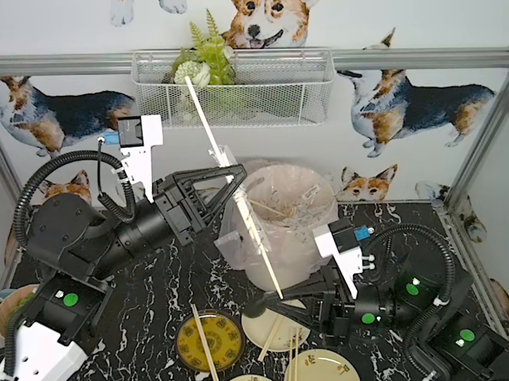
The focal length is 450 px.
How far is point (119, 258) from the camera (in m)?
0.497
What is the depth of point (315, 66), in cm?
93.8
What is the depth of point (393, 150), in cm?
116.0
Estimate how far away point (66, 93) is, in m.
1.022
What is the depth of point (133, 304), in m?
1.045
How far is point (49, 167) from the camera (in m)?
0.419
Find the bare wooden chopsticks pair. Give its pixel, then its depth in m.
(212, 366), 0.920 m
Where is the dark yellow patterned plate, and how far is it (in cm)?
(225, 338), 98.3 cm
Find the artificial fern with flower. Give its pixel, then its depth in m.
(208, 60), 0.844 m
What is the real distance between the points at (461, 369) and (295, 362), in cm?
45.2
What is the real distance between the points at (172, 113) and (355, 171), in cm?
55.2
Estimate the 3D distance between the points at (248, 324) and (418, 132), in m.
0.640
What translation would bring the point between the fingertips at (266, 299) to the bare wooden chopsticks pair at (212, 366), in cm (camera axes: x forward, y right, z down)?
33.7, -7.7, 17.6
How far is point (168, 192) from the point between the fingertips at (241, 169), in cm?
9.7
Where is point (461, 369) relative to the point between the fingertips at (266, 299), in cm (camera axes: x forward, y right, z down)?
-7.9, 21.0, 6.9
